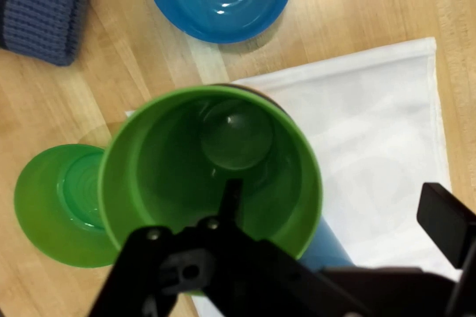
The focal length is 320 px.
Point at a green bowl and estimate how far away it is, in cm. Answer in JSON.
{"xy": [48, 206], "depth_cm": 32.8}
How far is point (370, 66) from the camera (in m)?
0.318
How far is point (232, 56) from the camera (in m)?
0.318
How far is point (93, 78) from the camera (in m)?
0.324
